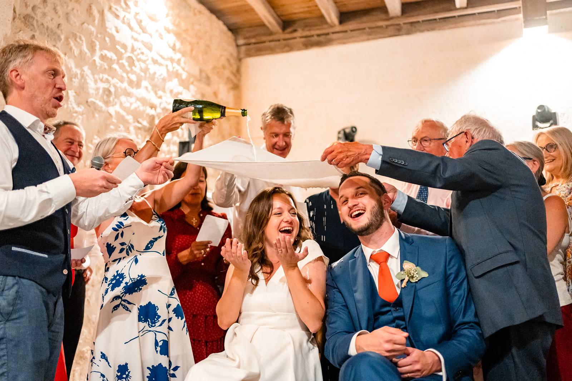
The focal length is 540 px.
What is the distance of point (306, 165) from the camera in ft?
9.47

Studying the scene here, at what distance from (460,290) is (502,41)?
196 inches

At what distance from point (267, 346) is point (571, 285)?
211 centimetres

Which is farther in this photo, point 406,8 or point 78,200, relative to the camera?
point 406,8

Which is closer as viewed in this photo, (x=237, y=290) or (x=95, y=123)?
(x=237, y=290)

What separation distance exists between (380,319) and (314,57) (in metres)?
5.33

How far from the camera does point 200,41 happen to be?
267 inches

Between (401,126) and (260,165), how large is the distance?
445 centimetres

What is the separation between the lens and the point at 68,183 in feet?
6.94

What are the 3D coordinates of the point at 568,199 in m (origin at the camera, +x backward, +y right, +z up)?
(-3.69, 1.94, -0.06)

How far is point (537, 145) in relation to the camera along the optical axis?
158 inches

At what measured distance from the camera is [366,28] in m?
7.19

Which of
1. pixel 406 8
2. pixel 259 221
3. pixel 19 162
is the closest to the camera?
pixel 19 162

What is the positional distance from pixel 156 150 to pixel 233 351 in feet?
4.01

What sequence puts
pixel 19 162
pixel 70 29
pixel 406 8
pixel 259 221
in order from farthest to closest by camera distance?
pixel 406 8 > pixel 70 29 > pixel 259 221 > pixel 19 162

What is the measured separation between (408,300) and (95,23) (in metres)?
3.89

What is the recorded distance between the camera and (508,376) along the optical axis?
2533 mm

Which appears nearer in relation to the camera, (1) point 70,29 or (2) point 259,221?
(2) point 259,221

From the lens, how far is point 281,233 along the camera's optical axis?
304 cm

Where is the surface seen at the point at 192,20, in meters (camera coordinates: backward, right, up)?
(-6.60, -1.14, 2.08)

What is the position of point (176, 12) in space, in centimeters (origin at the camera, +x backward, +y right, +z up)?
(-626, -127, 207)

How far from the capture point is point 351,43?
7242 millimetres

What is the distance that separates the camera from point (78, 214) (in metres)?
2.59
